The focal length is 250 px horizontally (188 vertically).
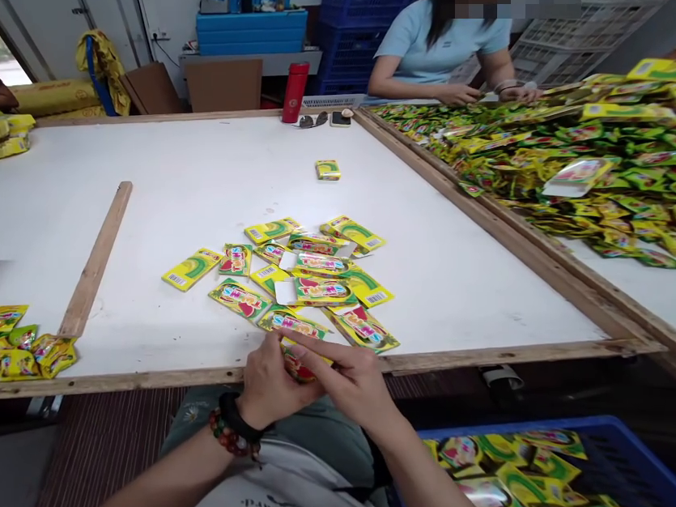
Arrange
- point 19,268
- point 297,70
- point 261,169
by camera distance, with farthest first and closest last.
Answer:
point 297,70
point 261,169
point 19,268

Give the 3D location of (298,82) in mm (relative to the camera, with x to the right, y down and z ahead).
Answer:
(-123, -749, 847)

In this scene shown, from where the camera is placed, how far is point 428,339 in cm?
49.2

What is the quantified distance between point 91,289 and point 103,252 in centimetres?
11.1

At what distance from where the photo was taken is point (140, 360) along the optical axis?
29.2 centimetres

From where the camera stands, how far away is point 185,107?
1.919m

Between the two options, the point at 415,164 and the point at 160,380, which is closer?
the point at 160,380

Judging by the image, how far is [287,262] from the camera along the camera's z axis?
46.5cm

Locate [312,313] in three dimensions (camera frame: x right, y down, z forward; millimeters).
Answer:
(-40, 126, 421)

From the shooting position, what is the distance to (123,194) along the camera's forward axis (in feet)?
1.572

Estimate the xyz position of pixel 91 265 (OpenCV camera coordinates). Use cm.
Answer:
(-43.1, 3.1, 33.5)

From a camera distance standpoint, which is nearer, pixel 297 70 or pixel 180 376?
pixel 180 376

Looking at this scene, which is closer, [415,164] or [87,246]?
[87,246]

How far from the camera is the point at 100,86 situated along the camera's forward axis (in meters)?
1.165

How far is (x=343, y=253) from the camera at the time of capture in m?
0.521

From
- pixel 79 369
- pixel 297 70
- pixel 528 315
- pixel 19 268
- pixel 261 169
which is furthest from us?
pixel 297 70

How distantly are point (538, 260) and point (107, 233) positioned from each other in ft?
2.788

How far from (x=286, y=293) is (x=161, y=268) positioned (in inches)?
9.55

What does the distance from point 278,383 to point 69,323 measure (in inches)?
12.92

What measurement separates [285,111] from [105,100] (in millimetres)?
1477

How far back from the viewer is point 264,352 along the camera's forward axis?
274 millimetres

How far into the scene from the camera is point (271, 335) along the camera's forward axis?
280 millimetres

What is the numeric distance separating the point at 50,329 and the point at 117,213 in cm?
33.4
